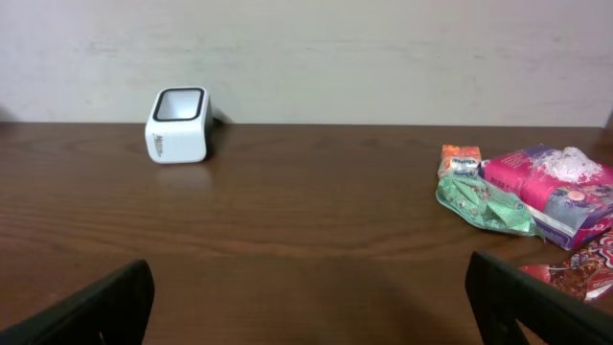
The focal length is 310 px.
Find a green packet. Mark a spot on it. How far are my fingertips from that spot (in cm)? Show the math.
Where the fingertips would meet: pixel (302, 285), depth ≈ 9.5 cm
Green packet: pixel (492, 209), depth ≈ 32.4 cm
Forward = object depth − fingertip depth = 32.4 − 9.5 = 22.9 cm
Right of the fingertips ≈ 19.9 cm
Down from the fingertips ≈ 0.5 cm
Straight-line distance = √(forward² + right² + down²) = √(22.9² + 19.9² + 0.5²) = 30.3 cm
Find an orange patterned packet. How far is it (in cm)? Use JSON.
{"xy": [461, 157], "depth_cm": 43.5}
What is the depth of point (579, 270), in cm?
27.8
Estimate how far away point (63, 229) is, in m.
0.361
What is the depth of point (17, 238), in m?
0.351
